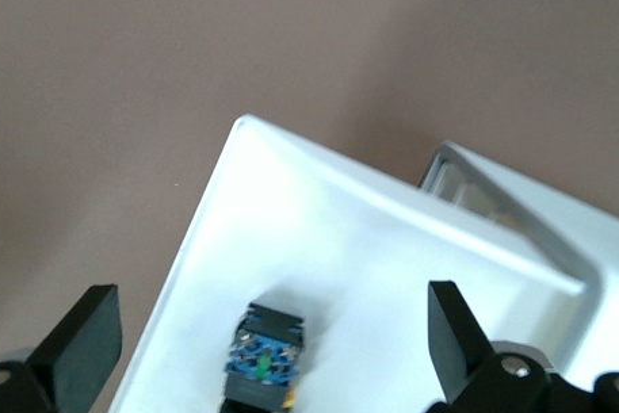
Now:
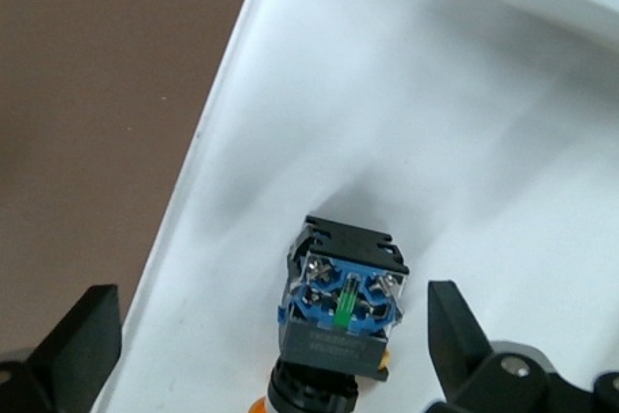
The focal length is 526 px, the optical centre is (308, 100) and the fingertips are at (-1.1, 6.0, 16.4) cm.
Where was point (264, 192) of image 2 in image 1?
[223, 286]
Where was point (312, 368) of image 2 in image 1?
[244, 404]
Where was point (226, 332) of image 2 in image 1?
[195, 376]
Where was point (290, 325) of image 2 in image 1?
[228, 374]
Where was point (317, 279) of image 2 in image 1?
[247, 346]
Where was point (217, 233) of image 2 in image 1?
[191, 309]
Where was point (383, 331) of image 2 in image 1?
[288, 382]
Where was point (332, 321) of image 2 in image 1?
[254, 374]
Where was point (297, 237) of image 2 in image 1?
[241, 316]
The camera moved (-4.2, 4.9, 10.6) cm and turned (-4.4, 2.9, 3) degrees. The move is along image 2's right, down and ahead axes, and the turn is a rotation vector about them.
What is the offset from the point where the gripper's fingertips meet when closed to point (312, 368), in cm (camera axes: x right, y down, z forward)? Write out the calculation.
Match in image 1: (244, 404)
Lens distortion: small
Corrected for the turn = (244, 404) rotated by (4.4, -2.9, -3) degrees = (234, 358)
Parallax in x = 234 − 312 = -78 px
Pixels from centre = 234 − 308 = -74 px
Depth = (focal length × move right − pixels from centre × move ahead) / parallax = (526 × (-4.2) − (-74) × 10.6) / (-78) = (-2209.2 − (-784.4)) / (-78) = -1424.8 / (-78) = 18.3 cm
Right of the camera = (x − centre x) × depth / focal length = (312 − 308) × 18.3 / 526 = 0.1 cm
Down from the camera = (y − centre y) × depth / focal length = (368 − 100) × 18.3 / 526 = 9.3 cm
Offset = (right, down, depth) − fingertips = (0.1, 9.3, 18.3) − (-1.1, 6.0, 16.4) = (1.2, 3.3, 1.9) cm
Between the fingers? no
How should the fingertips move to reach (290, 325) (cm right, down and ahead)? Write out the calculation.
Match in image 1: (228, 374)
Lens distortion: small
Corrected for the turn = (228, 374) rotated by (4.4, -2.9, -3) degrees = (217, 331)
Parallax in x = 217 − 290 = -73 px
Pixels from centre = 217 − 308 = -91 px
Depth = (focal length × move right − pixels from centre × move ahead) / parallax = (526 × (-4.2) − (-91) × 10.6) / (-73) = (-2209.2 − (-964.6)) / (-73) = -1244.6 / (-73) = 17.0 cm
Right of the camera = (x − centre x) × depth / focal length = (290 − 308) × 17.0 / 526 = -0.6 cm
Down from the camera = (y − centre y) × depth / focal length = (325 − 100) × 17.0 / 526 = 7.3 cm
Offset = (right, down, depth) − fingertips = (-0.6, 7.3, 17.0) − (-1.1, 6.0, 16.4) = (0.5, 1.3, 0.6) cm
Between the fingers? maybe
